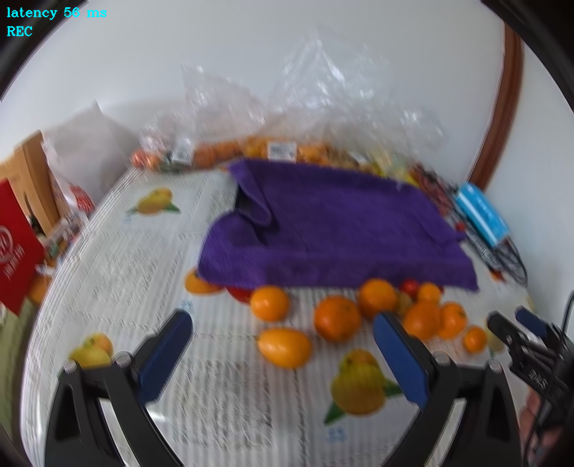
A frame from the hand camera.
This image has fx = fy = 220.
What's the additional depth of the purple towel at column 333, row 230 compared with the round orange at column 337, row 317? 11.7cm.
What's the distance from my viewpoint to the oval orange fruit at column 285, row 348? 15.0cm.
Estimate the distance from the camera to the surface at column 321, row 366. 16.7cm.
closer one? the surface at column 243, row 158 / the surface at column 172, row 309 The surface at column 172, row 309.
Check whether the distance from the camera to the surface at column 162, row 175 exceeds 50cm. Nope.
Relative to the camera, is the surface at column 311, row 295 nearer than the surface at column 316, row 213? Yep.
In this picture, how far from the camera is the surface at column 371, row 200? 35.8cm.
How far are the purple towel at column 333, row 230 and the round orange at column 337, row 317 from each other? 14.4cm.
